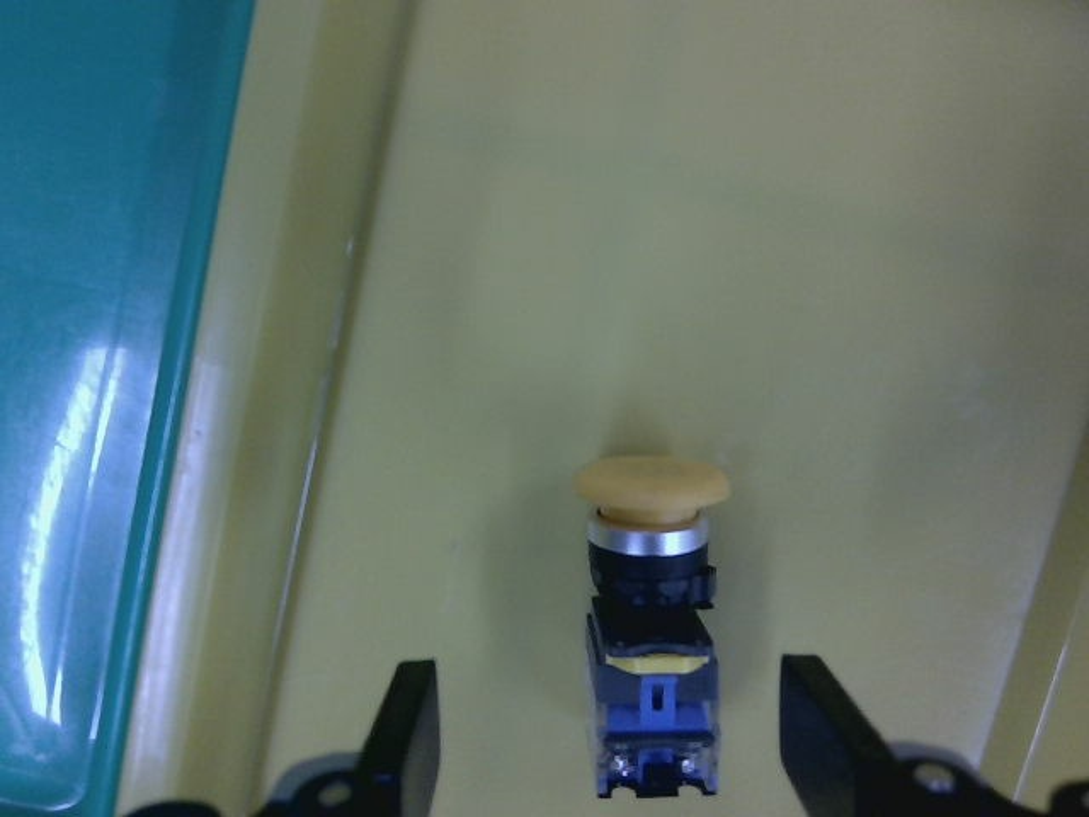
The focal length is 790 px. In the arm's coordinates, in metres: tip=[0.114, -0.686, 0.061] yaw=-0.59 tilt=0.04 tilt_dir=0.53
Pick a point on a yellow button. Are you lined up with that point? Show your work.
Yellow button: pixel (645, 630)
Spot straight below the gripper: (599, 660)
Offset right in the picture ≈ 0.011 m
Offset up in the picture ≈ 0.007 m
Picture right, in the arm's axes = (cos(yaw), sin(yaw)) = (cos(-0.59), sin(-0.59)) = (0.831, -0.556)
Picture up, in the arm's axes = (-sin(yaw), cos(yaw)) = (0.556, 0.831)
Move = offset right × picture right + offset up × picture up = 0.011 × (0.831, -0.556) + 0.007 × (0.556, 0.831) = (0.013, 0.000) m
New position = tip + move = (0.114, -0.686) + (0.013, 0.000) = (0.127, -0.686) m
Distance to move = √(0.013² + 0.000²) = 0.013 m
Lined up (within 0.02 m)? 0.013 < 0.02, so yes
